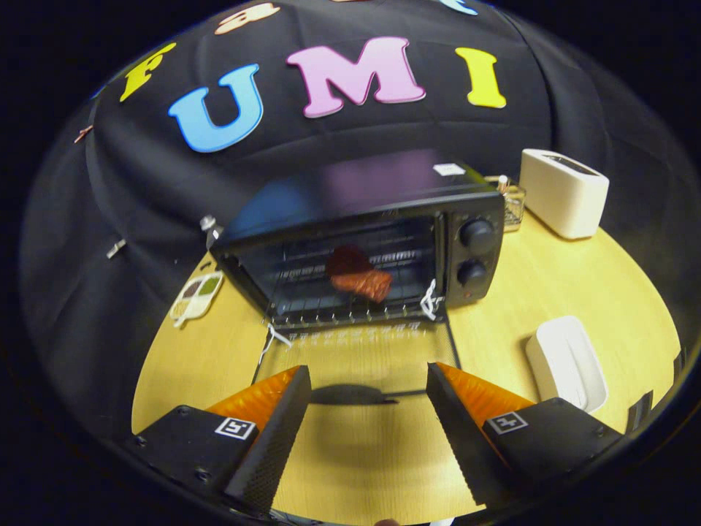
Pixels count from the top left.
Please identify which of pixel [542, 316] and the black toaster oven at [372, 241] is nearest the camera. Use a full sentence. When pixel [542, 316] and the black toaster oven at [372, 241] are compared by distance to the camera, the closer is pixel [542, 316].
How distant is the pale wooden table at [569, 292] from the black toaster oven at [372, 241]? Use a full sentence. In the real scene, the black toaster oven at [372, 241] and the pale wooden table at [569, 292] are separated by 0.354 meters, point to point.
How far is pixel [161, 293] located from pixel [450, 288]? Use a full sentence. As the crow flies, pixel [161, 293] to pixel [450, 288] is 1.070 meters.
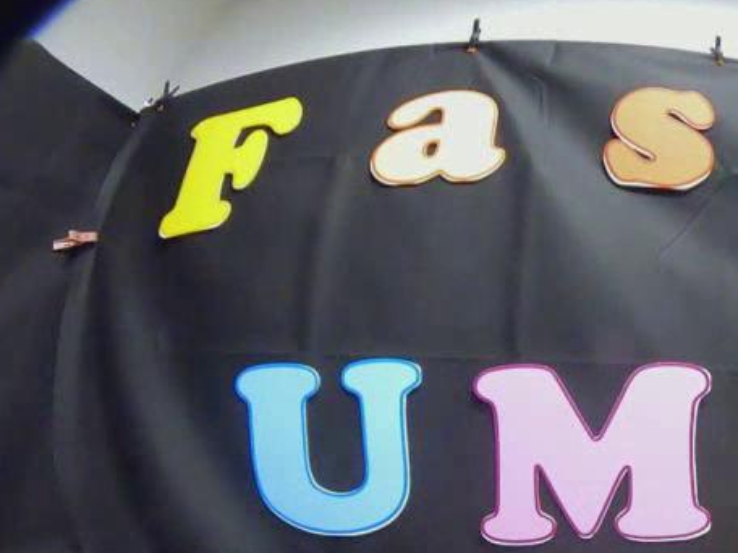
Please identify which of pixel [342, 455] and pixel [508, 28] is nearest the camera. Use a full sentence. When pixel [342, 455] and pixel [508, 28] are compared by distance to the camera, the closer is pixel [342, 455].
How distant is pixel [508, 28] from pixel [394, 384]? Use a full sentence. In the real scene, pixel [394, 384] and pixel [508, 28] are separated by 0.930 meters, point to point.
How far is pixel [384, 162] located from pixel [622, 361]? Use a full sentence. As the crow flies, pixel [384, 162] to pixel [622, 361] is 0.615 meters.
